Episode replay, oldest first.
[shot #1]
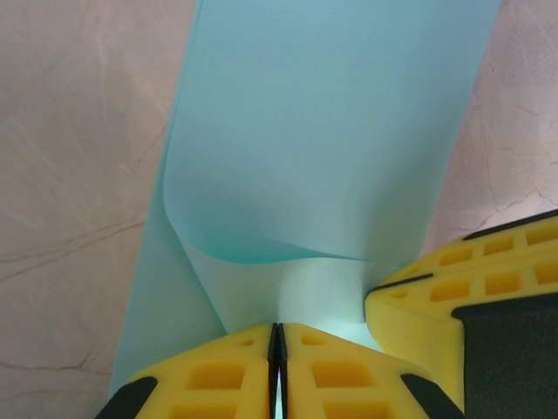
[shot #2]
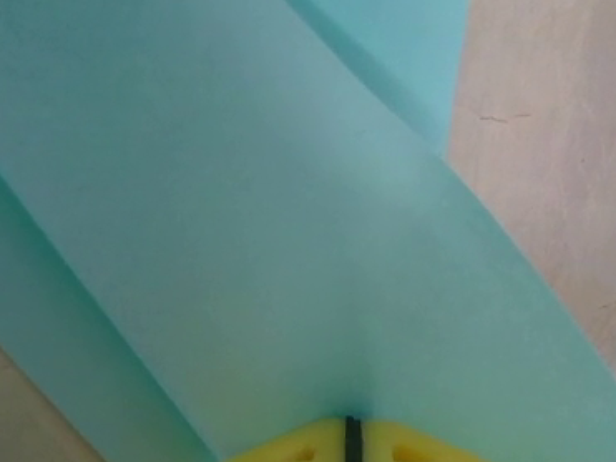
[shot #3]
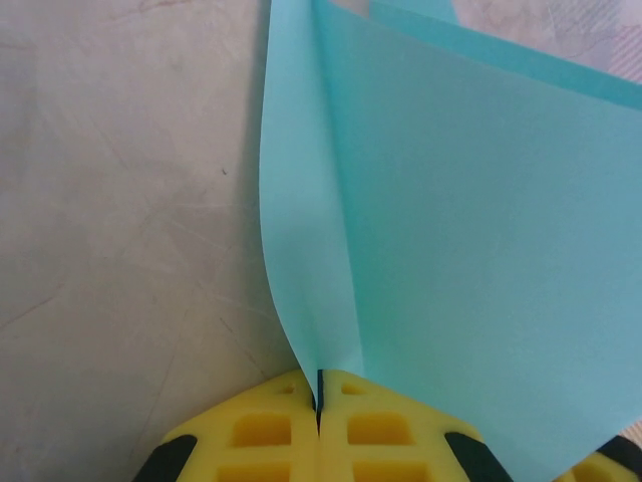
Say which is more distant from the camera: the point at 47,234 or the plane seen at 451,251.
the plane seen at 451,251
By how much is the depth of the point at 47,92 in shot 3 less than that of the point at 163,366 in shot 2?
0.033 m
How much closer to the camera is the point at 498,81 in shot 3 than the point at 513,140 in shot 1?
0.061 m
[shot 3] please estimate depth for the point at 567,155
approx. 0.083 m
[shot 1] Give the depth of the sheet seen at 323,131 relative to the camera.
approx. 0.088 m
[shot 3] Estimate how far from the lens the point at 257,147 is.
approx. 0.070 m
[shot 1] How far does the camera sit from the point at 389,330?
approx. 0.100 m
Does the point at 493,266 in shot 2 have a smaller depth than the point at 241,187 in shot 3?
no
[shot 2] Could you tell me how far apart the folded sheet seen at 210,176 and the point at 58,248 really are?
approx. 0.018 m
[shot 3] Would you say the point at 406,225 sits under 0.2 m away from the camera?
yes
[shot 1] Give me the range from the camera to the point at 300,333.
approx. 0.081 m
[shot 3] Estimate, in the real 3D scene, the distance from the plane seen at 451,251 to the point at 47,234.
approx. 0.076 m
